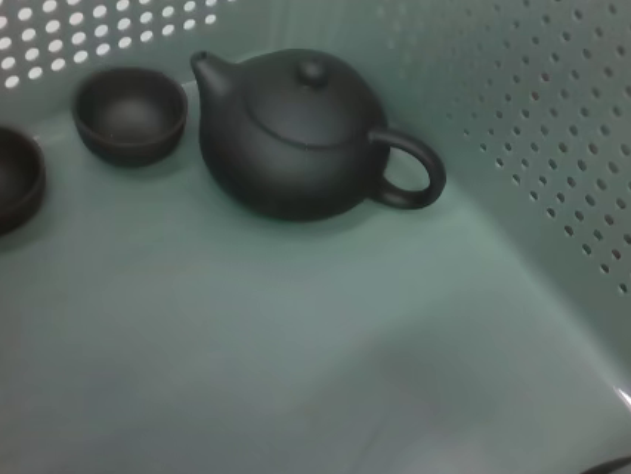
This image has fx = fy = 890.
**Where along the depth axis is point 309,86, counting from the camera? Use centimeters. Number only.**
38.0

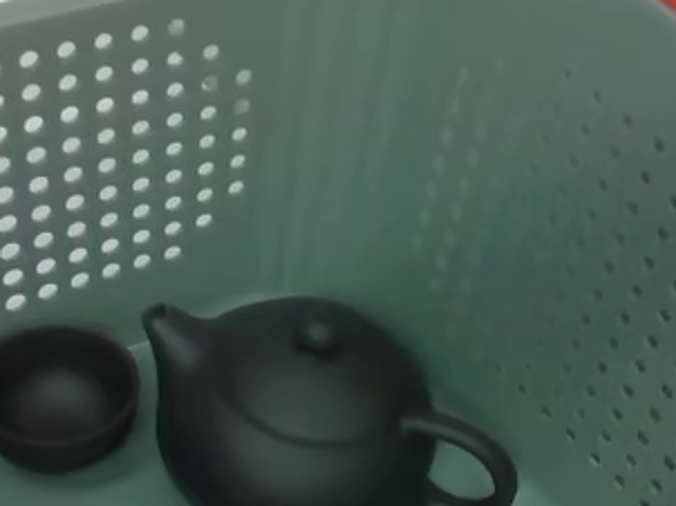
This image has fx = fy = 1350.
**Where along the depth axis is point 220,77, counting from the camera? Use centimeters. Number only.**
39.9

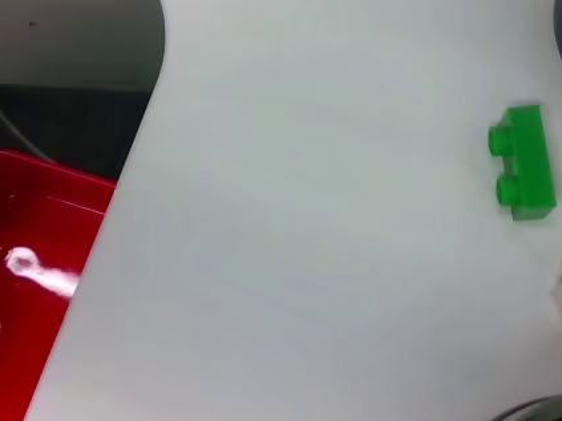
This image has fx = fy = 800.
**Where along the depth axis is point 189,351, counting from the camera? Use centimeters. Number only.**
23.5

